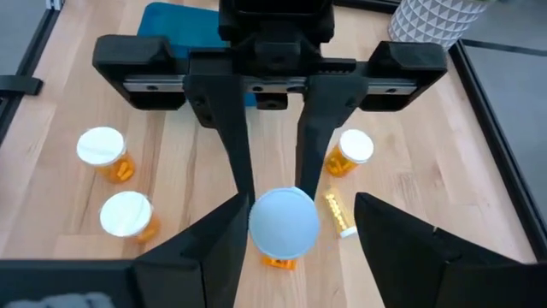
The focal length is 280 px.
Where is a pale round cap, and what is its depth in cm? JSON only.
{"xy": [284, 217], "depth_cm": 10.3}
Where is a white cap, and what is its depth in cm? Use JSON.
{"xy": [126, 210], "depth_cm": 26.7}
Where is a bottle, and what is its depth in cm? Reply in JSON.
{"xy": [101, 150], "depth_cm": 28.8}
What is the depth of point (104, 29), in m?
0.439
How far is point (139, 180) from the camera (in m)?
0.347
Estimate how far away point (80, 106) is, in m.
0.375
